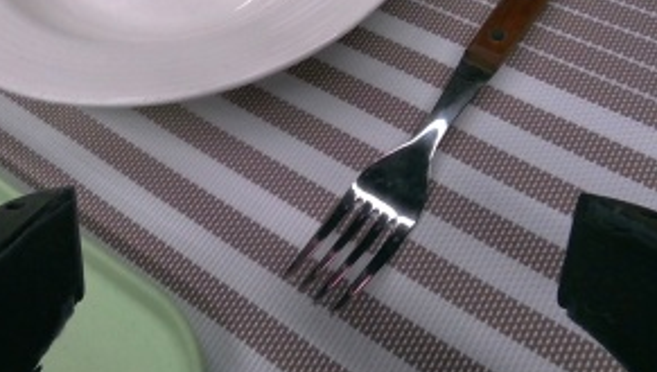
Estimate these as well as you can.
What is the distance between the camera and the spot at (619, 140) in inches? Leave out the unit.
7.0
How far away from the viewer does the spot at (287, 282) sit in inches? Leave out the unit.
6.1
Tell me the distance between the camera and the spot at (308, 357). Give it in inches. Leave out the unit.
5.8
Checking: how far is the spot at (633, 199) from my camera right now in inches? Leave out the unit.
6.7
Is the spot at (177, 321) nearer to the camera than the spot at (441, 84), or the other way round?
spot at (177, 321)
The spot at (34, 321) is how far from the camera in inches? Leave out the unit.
2.7
